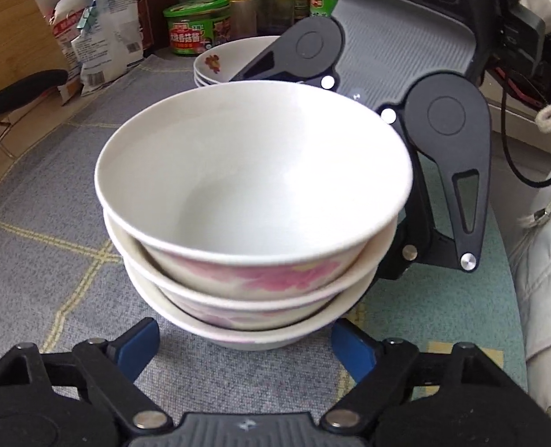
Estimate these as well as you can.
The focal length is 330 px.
Input: How far is the plates located at x=223, y=62 from where the picture was taken (cm)?
Output: 32.9
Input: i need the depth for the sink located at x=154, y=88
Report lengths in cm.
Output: Not found.
